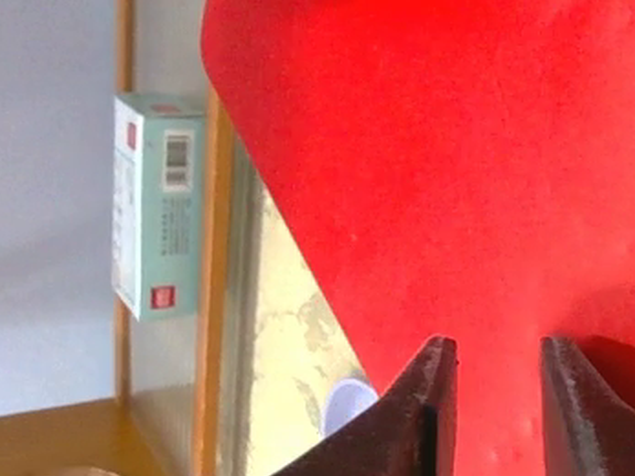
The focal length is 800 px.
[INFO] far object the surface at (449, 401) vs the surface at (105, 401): The surface at (105, 401).
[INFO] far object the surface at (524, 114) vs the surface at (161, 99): The surface at (161, 99).
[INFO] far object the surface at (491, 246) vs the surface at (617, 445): The surface at (491, 246).
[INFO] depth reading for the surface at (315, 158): 22.4 centimeters.
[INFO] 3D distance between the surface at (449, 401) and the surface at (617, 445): 5.4 centimeters.
